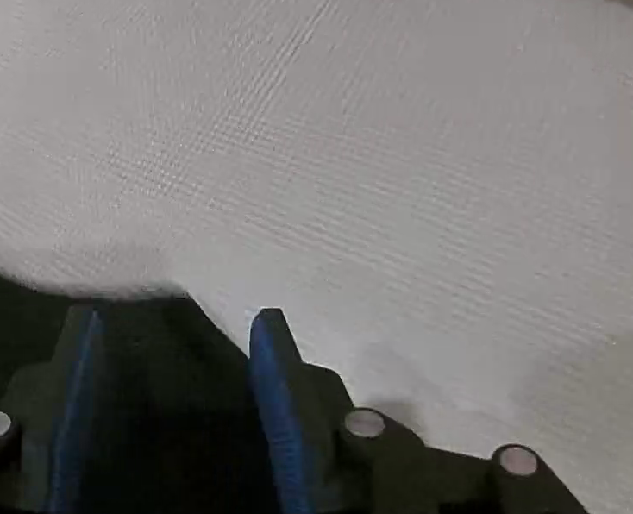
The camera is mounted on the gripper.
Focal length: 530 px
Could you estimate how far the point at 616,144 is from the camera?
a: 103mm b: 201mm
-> b
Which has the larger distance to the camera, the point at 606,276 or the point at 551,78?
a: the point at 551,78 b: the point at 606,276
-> a
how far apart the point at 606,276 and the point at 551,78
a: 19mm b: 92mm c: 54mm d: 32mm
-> b
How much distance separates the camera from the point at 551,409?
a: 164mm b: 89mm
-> a
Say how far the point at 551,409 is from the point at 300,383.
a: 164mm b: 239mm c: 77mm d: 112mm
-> d
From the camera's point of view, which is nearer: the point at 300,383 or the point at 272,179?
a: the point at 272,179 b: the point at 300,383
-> b
